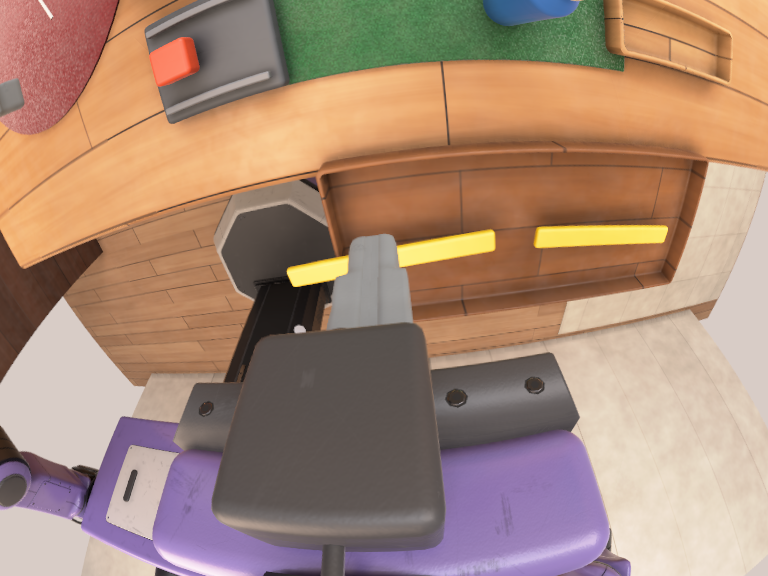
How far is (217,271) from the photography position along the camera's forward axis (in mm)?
1328

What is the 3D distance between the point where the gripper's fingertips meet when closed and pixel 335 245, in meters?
0.21

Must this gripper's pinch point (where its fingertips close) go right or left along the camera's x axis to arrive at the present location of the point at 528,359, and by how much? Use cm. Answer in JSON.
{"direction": "right", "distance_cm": 3.7}

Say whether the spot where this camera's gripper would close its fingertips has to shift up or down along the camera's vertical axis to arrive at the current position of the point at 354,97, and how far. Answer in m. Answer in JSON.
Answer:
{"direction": "up", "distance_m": 0.177}

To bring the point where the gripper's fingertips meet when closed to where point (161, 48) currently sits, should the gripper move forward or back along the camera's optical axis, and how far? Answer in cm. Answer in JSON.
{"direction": "forward", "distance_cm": 3.5}

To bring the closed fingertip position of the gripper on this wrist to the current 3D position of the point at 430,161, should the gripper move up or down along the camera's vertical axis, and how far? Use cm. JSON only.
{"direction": "up", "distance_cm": 12.1}

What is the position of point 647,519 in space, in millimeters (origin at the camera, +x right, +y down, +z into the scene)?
(1063, 934, 793)

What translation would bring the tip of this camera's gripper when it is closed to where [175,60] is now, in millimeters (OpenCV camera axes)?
(-181, -188, 45)

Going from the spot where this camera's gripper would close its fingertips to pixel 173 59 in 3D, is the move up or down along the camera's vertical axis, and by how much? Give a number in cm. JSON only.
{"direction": "up", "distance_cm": 18.9}

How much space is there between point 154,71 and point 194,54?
0.134ft

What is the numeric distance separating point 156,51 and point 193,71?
45mm

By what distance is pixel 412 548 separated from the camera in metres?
0.04

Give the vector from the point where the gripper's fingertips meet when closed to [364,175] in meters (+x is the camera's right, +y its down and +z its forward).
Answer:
(-0.018, -0.108, 0.184)

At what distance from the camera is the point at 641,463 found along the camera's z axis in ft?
3.25

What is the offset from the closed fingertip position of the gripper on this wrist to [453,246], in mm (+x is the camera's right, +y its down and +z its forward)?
(79, -32, 194)

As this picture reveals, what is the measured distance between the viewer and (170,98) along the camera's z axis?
251 mm

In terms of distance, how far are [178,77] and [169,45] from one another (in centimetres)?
3.4

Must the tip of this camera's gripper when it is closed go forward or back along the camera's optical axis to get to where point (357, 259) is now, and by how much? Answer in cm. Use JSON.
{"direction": "back", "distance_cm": 2.4}

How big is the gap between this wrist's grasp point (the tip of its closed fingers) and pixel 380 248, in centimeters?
2.1

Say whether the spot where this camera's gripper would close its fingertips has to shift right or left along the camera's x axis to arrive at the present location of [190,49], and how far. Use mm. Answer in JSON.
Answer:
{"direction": "left", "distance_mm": 170}
